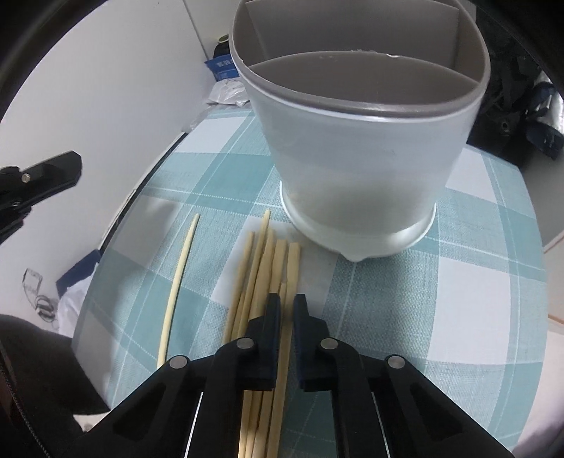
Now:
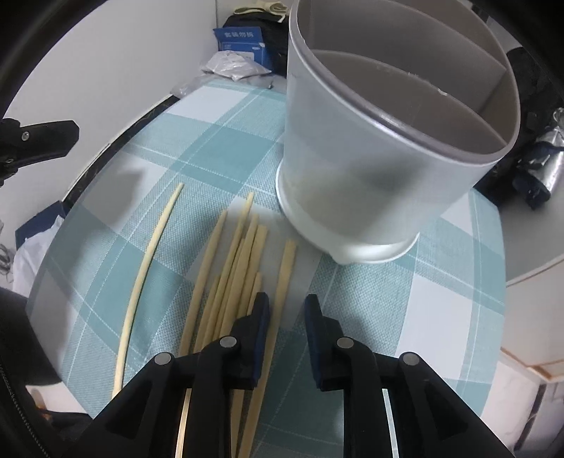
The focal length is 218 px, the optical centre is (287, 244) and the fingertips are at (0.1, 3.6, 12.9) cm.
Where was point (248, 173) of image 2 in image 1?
[257, 192]
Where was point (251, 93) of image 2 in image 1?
[249, 116]
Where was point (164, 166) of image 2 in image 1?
[180, 201]
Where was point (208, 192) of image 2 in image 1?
[223, 218]
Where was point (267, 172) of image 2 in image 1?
[275, 187]
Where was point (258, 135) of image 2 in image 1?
[261, 154]
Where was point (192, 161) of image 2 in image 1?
[204, 192]
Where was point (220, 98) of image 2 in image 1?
[221, 127]
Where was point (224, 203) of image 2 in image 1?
[238, 225]
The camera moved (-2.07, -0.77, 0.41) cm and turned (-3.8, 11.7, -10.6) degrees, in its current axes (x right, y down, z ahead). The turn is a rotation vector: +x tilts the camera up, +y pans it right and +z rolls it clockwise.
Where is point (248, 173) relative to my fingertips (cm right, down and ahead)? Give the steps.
Match in image 1: (257, 192)
Lens distortion: small
Corrected for the turn = (257, 192) rotated by (3.8, -11.7, 10.6) degrees = (221, 164)
Disparity in x = 221 - 248 = -27 px
Pixels from centre = 221 - 287 = -66 px
Depth = (focal length × move right - pixels from centre × move ahead) / disparity = (218 × (-2.07) - (-66) × 0.41) / (-27) = (-451.26 - (-27.06)) / (-27) = -424.2 / (-27) = 15.7 cm
Right of the camera ≈ -3.0 cm
Down from the camera ≈ -5.4 cm
From the fingertips = (right, down, depth) - fingertips = (-3.0, -5.4, 15.7) - (0.1, 3.6, 12.9) = (-3.1, -9.0, 2.8) cm
Between the fingers? no
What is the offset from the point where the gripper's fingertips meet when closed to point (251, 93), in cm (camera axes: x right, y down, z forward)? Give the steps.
Match in image 1: (249, 116)
Lens distortion: too large to triangulate
Depth by eye ≈ 20.4 cm
Right of the camera ≈ -4.2 cm
Down from the camera ≈ -17.4 cm
From the fingertips = (right, down, depth) - fingertips = (-4.2, -17.4, 20.4) - (0.1, 3.6, 12.9) = (-4.3, -21.0, 7.5) cm
Between the fingers? no
